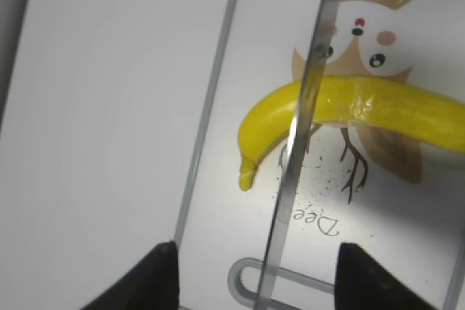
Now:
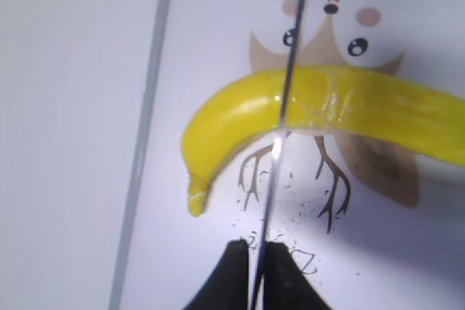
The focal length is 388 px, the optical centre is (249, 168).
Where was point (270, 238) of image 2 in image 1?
[302, 207]
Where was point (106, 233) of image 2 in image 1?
[170, 202]
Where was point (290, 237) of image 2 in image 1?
[318, 206]
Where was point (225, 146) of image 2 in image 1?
[273, 135]
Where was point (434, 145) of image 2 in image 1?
[433, 136]
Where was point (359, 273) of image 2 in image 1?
[372, 235]
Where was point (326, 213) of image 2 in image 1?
[348, 188]
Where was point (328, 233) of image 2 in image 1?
[348, 203]
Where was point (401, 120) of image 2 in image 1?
[409, 117]
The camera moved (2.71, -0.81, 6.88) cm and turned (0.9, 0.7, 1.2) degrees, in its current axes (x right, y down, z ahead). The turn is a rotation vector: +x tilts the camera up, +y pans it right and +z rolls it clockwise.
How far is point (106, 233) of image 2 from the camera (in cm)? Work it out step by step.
In image 1: (170, 202)
Lens distortion: small
Without the rotation = (170, 202) rotated by (-0.9, -0.7, -1.2) degrees = (166, 210)
Shift in x = 166 - 106 = 60 px
Pixels from centre = 166 - 249 = -83 px
Depth = (focal length * move right - pixels from centre * move ahead) / shift = (388 * 2.71 - (-83) * 6.88) / 60 = (1051.48 - (-571.04)) / 60 = 1622.52 / 60 = 27.0 cm
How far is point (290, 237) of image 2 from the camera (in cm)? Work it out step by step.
In image 1: (318, 206)
Lens distortion: small
Without the rotation = (318, 206) rotated by (-0.9, -0.7, -1.2) degrees = (314, 211)
Shift in y = 211 - 237 = -26 px
Pixels from centre = 211 - 168 = 43 px
Depth = (focal length * move down - pixels from centre * move ahead) / shift = (388 * (-0.81) - 43 * 6.88) / (-26) = (-314.28 - 295.84) / (-26) = -610.12 / (-26) = 23.5 cm
